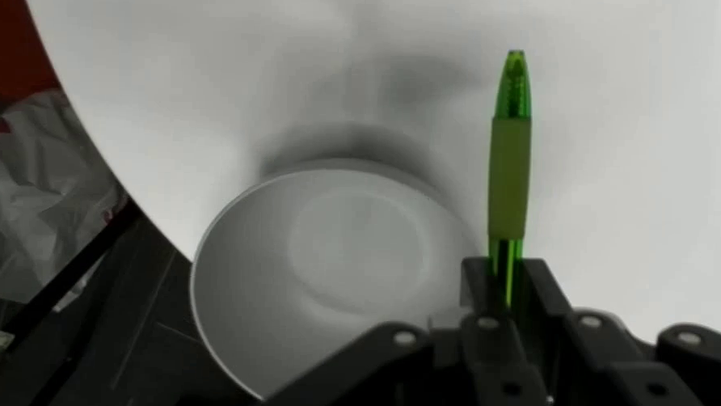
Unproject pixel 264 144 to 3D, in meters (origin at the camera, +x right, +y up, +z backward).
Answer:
(-0.057, 0.035, -0.361)

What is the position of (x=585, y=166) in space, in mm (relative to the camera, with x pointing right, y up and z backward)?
(136, 22, -353)

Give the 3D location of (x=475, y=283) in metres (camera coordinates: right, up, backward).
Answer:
(0.030, -0.021, -0.151)

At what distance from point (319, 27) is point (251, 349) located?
0.188 meters

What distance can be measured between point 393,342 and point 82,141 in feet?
3.447

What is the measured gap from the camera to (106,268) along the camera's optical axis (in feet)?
4.336

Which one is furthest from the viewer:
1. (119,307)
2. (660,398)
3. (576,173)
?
(119,307)

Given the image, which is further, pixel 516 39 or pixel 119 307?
pixel 119 307

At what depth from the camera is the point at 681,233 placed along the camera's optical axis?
0.368 meters

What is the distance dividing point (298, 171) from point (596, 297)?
0.742 feet

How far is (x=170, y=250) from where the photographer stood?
129.3 cm

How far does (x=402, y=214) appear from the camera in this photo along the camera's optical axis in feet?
1.187

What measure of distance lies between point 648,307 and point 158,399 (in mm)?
1358

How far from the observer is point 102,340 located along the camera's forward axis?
1411 mm

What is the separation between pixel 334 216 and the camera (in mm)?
367

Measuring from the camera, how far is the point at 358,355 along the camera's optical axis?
0.374ft

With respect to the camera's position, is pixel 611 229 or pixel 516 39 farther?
pixel 611 229

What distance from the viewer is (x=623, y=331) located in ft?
0.403

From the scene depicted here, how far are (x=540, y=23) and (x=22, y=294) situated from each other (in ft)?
3.479

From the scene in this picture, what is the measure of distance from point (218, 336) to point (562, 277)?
22.2cm

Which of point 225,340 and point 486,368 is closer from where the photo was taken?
point 486,368

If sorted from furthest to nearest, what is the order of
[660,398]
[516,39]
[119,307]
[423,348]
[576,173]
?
[119,307] → [576,173] → [516,39] → [423,348] → [660,398]

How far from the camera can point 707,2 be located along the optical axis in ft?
1.011
